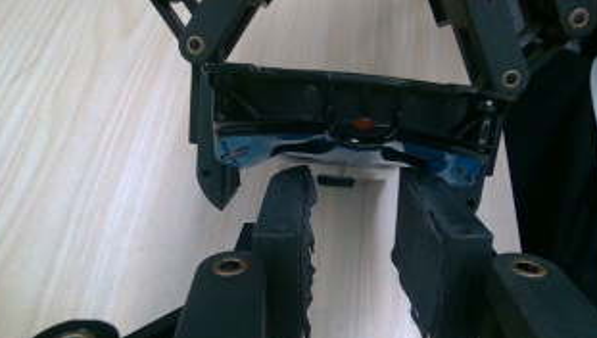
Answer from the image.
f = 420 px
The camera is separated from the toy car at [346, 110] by 3.5 inches.
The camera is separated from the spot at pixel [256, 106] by 3.6 inches.
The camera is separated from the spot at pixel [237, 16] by 4.5 inches.
